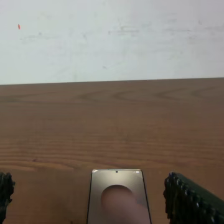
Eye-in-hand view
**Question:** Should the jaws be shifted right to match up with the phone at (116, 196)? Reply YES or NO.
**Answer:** YES

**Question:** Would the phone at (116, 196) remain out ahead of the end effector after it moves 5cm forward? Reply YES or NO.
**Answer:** YES

